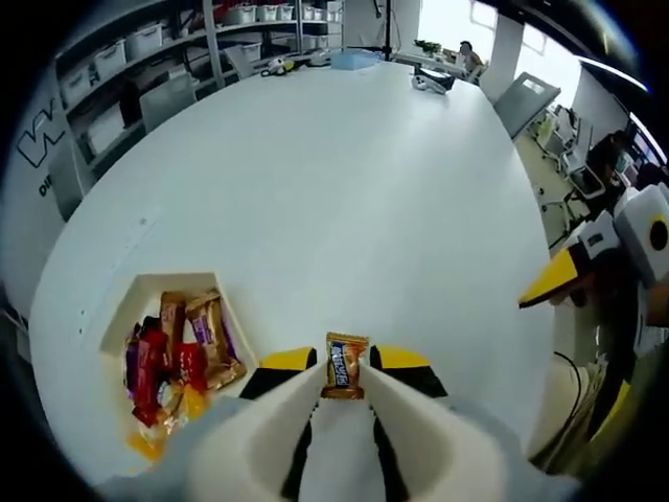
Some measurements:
is the camera less than 31 cm away from the point at column 351, row 426

Yes.

Of the point at column 401, row 259 and the point at column 394, row 370, which lies nearer to the camera?

point at column 394, row 370

Farther one, the point at column 177, row 163 or the point at column 236, row 299?

point at column 177, row 163

Along the viewing direction, how far away is the point at column 318, row 179? Answer in cm. Leave out the unit.

28.2

Let me check the distance from the point at column 401, row 259 to the point at column 236, row 299. Answer in cm. Leave out the unit.

16.5

What's the range from the camera to the point at column 355, row 156? Answer in cm. Leave out the unit.

31.4

What's the distance between the point at column 318, row 179 and the point at column 355, row 156? Answer in cm. Leave out the unit.

7.9

